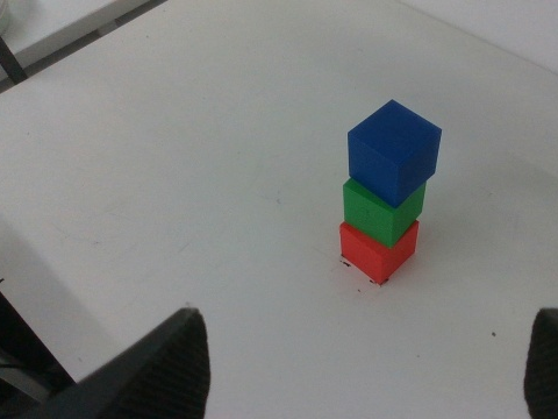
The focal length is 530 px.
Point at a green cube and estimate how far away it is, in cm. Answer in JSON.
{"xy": [381, 220], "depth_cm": 41.2}
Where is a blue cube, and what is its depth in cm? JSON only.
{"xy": [394, 139], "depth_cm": 37.0}
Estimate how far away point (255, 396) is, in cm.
42.4
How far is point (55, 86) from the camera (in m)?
0.647
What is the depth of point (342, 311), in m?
0.462
